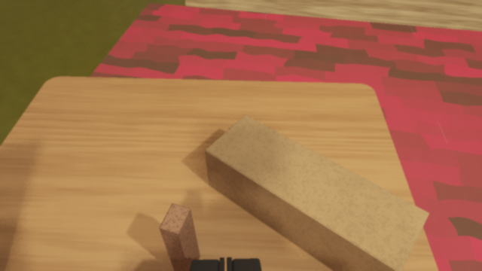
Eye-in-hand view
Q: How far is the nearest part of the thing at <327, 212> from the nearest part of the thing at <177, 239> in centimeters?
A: 4
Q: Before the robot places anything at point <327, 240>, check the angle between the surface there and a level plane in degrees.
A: 90
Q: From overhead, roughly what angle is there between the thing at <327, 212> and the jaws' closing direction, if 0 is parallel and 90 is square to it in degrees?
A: 40
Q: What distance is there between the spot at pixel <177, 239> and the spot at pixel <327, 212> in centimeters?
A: 8
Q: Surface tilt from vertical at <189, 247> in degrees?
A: 0
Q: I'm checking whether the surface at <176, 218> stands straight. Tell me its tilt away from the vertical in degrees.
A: 90
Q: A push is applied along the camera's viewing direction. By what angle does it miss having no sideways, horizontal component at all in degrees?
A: 44
